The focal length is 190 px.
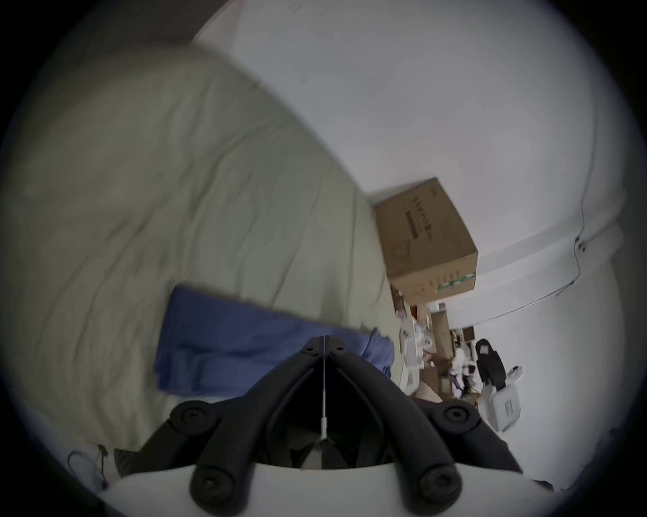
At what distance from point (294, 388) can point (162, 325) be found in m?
0.180

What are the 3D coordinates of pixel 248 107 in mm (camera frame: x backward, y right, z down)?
(-356, -189, -381)

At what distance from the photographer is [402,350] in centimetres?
82.9

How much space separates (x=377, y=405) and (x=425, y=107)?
1.160m

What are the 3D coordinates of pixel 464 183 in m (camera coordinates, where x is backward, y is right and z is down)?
(-1.047, 0.996, -0.538)

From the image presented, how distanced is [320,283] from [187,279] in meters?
0.281

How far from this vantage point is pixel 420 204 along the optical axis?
1.058 metres

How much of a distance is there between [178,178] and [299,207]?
0.887 ft

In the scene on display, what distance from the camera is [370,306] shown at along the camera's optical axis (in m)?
0.639

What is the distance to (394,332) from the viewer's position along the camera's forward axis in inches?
32.68

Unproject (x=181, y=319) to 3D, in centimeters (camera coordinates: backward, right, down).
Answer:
(-16.7, -15.6, 6.7)

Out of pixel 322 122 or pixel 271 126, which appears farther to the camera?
pixel 322 122

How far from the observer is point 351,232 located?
669 mm

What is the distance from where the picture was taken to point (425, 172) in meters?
1.045

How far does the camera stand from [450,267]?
84.7cm

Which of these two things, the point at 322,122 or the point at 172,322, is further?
the point at 322,122

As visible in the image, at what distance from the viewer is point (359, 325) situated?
53.4cm

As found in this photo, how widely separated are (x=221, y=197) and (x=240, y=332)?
0.199 meters

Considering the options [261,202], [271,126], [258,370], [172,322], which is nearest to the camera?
[172,322]

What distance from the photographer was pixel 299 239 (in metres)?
0.398

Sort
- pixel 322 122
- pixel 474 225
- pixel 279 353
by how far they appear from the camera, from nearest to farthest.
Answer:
1. pixel 279 353
2. pixel 322 122
3. pixel 474 225

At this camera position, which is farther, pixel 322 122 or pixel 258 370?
pixel 322 122
